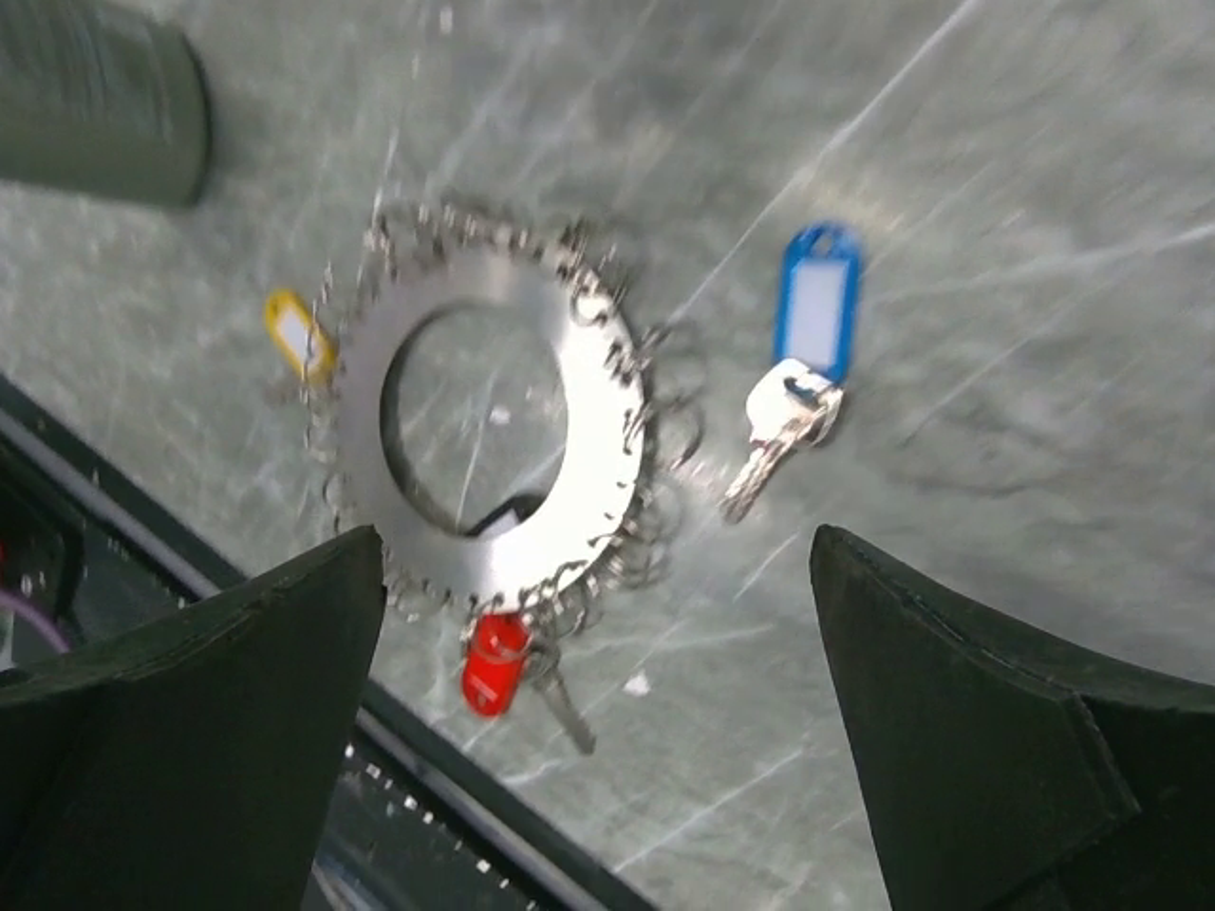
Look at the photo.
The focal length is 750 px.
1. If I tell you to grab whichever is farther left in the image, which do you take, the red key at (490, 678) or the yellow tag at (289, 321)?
the yellow tag
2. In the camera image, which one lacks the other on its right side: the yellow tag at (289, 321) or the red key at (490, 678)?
the red key
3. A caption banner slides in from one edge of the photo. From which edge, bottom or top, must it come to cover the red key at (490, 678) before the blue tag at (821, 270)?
bottom
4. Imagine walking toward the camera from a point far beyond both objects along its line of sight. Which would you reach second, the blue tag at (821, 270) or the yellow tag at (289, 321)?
the blue tag
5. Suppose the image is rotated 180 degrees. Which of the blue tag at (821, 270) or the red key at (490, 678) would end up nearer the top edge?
the red key
